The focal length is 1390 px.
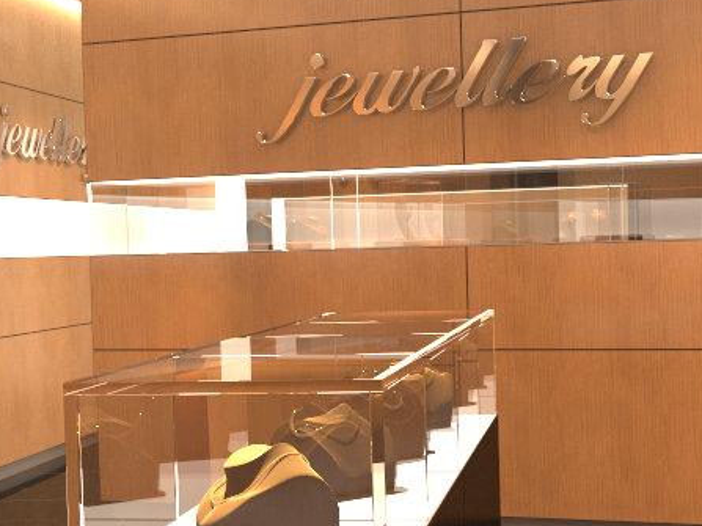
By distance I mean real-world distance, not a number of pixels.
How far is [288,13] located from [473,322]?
11.3ft

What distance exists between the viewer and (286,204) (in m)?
7.24

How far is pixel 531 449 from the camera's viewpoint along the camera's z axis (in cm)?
679

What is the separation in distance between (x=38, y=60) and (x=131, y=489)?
25.2 feet

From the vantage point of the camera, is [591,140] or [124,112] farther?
[124,112]

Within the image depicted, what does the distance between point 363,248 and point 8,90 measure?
134 inches

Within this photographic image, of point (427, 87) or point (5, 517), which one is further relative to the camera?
point (5, 517)

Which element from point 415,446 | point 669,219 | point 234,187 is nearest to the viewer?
point 415,446

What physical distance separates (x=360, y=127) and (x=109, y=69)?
1.49 meters

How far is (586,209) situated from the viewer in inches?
263

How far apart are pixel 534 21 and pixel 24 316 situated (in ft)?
14.4

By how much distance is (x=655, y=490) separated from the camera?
658 cm

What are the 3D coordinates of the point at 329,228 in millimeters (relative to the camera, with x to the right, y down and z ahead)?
(-112, -176, 7157)

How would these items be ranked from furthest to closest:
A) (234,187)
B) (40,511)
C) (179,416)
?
(40,511) > (234,187) > (179,416)

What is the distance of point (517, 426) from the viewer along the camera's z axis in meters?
6.81

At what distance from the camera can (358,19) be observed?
7.07 metres

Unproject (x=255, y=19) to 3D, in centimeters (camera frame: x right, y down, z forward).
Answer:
(-49, -126, 727)

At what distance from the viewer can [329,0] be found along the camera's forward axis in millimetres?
7126

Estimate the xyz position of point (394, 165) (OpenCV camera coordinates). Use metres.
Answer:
(0.22, -0.49, 7.01)

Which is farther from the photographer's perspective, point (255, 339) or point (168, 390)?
point (255, 339)

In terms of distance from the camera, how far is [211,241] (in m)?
7.40

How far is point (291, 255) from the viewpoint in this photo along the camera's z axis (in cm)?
723

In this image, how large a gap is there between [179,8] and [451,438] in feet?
14.6
